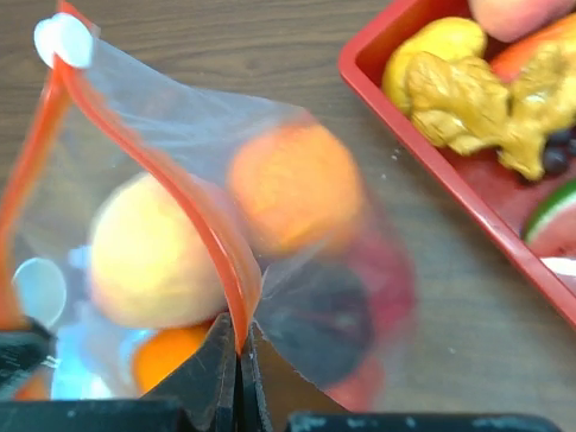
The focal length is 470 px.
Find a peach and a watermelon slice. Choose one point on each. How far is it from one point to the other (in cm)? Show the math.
Peach: at (512, 4), depth ≈ 34.1 cm
Watermelon slice: at (573, 222), depth ≈ 35.5 cm
Gap across the image ≈ 16.9 cm
Depth gap = 35.5 - 34.1 = 1.4 cm
Distance = √(gap across the image² + depth gap²) = √(16.9² + 1.4²) = 17.0 cm
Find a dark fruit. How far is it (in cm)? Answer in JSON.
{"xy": [555, 157], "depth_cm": 35.1}
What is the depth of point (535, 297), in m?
0.386
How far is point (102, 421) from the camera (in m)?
0.033
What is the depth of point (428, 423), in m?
0.033
